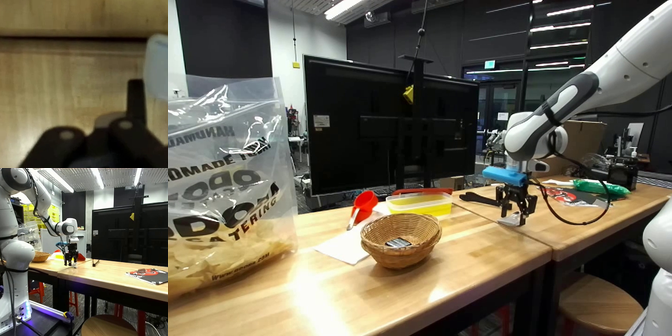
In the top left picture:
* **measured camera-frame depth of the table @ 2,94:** 0.197 metres
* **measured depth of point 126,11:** 0.168 metres
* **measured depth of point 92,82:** 0.186 metres
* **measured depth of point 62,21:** 0.176 metres
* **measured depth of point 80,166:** 0.114 metres
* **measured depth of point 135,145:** 0.109 metres
